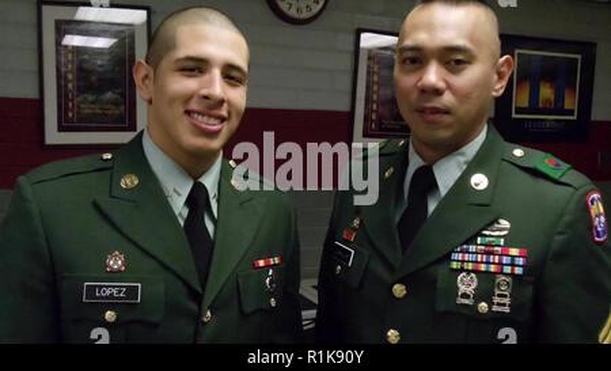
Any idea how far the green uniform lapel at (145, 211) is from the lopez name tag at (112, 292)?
~11.7 cm
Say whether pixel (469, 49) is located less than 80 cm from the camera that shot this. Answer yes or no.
no
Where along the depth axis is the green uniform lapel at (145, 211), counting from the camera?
I'd estimate 113.8 cm.
